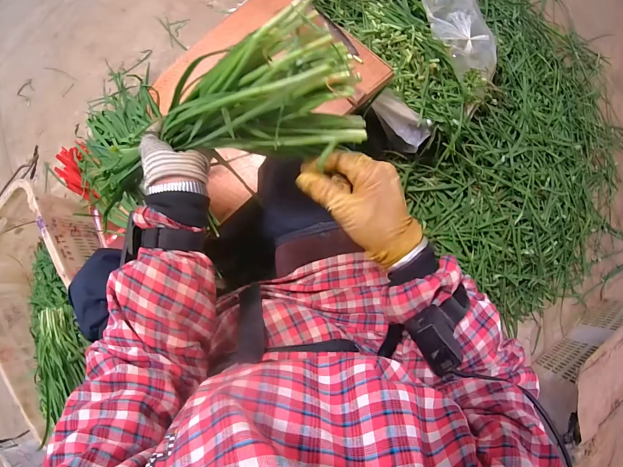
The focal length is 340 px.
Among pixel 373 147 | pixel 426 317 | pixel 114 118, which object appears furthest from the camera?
pixel 373 147

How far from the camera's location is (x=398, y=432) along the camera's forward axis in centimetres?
18.7

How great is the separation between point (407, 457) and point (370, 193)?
221 mm

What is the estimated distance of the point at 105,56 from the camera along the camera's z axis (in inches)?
36.20

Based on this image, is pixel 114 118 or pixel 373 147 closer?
pixel 114 118

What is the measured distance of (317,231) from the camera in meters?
0.475

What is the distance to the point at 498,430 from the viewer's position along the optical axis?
18.8cm

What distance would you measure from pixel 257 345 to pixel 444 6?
0.808 m

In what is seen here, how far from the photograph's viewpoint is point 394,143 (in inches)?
29.87

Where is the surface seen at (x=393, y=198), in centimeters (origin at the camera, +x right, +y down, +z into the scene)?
(7.8, -3.3, 31.2)

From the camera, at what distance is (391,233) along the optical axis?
0.304m

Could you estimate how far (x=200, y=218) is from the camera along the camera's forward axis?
1.099 ft

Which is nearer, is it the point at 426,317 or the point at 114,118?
the point at 426,317

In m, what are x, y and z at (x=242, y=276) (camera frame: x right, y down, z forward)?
(-0.171, 0.108, 0.828)

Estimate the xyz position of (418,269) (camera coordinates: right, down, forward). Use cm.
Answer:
(10.5, 3.4, 31.6)

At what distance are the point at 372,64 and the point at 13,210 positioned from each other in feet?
3.000

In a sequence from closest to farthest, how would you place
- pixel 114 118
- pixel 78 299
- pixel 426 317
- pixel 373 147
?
pixel 426 317
pixel 78 299
pixel 114 118
pixel 373 147

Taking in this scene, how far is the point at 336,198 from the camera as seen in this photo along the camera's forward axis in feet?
1.026

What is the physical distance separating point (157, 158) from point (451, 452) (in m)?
0.374

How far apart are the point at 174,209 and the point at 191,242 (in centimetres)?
3.8

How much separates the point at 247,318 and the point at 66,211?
653 millimetres

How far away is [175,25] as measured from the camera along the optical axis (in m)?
0.913

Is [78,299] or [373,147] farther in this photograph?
[373,147]
